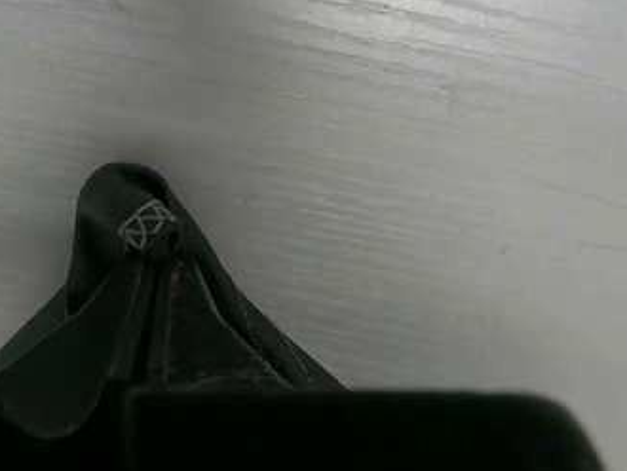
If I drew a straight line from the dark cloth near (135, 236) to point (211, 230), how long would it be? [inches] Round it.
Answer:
About 1in.
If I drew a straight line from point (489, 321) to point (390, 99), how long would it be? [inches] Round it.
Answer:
About 2in.
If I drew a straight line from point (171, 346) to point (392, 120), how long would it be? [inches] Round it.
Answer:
About 3in.
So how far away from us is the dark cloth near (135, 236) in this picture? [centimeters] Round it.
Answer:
About 13cm.
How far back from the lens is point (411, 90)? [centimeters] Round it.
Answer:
About 14cm.
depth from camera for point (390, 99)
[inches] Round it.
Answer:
About 6in.
